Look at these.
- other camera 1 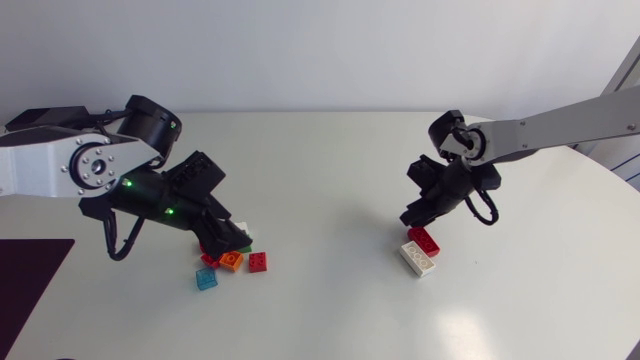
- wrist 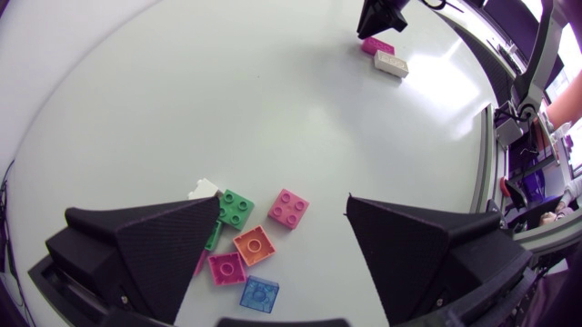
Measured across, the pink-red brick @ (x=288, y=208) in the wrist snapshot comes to 1.2 inches.
